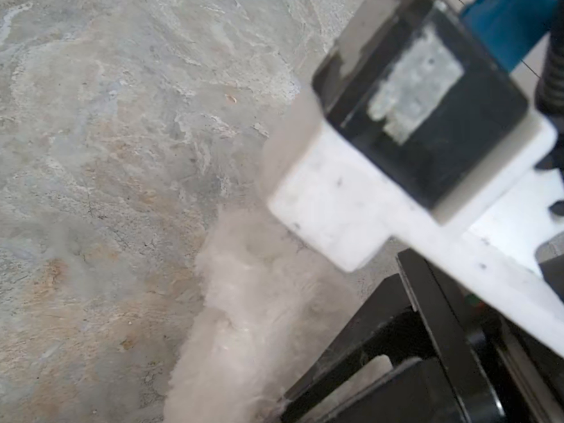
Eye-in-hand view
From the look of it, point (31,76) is 0.348 m from the camera.
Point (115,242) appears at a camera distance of 0.288 m.
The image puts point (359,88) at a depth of 0.075 m.
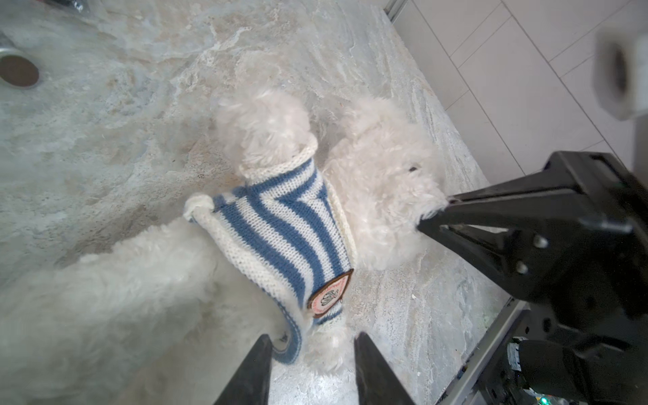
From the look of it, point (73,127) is 0.204 m from the camera.
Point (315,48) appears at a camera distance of 0.413 m.
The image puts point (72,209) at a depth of 0.183 m.
